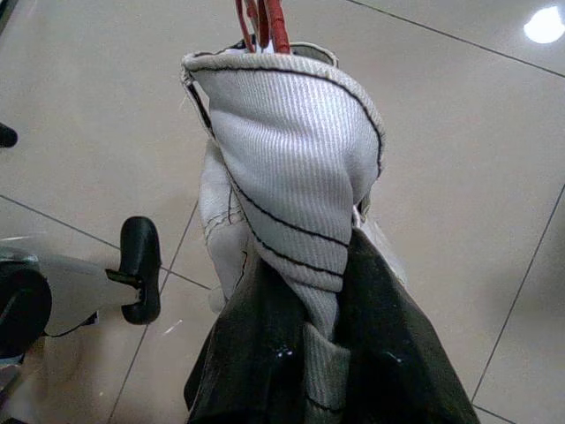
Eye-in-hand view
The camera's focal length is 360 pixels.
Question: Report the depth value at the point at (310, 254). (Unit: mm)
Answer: 62 mm

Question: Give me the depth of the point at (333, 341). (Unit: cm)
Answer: 6.2 cm

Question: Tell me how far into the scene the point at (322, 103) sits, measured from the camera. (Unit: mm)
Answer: 60 mm

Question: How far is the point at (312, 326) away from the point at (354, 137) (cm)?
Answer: 3.4 cm

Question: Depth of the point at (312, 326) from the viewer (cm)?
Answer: 6.1 cm

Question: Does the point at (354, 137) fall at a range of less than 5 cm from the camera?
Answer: no

